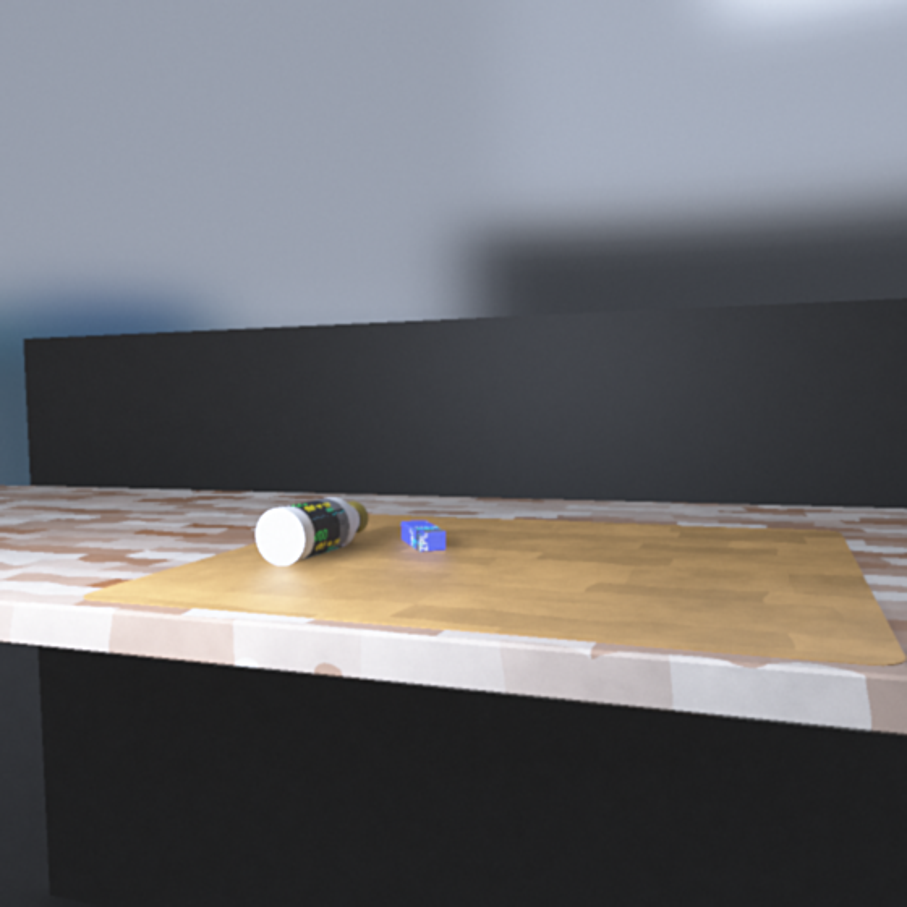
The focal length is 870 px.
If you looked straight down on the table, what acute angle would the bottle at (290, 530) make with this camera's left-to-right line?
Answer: 67 degrees.
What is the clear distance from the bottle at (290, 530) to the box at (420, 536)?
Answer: 3 cm.
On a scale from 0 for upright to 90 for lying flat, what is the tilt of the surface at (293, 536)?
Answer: 0 degrees.
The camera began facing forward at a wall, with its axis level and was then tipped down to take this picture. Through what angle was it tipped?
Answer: 4 degrees.
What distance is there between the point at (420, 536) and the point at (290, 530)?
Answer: 12 cm.
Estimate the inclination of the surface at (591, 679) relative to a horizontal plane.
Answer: 90 degrees.
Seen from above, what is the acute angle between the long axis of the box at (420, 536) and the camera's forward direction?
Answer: 16 degrees.
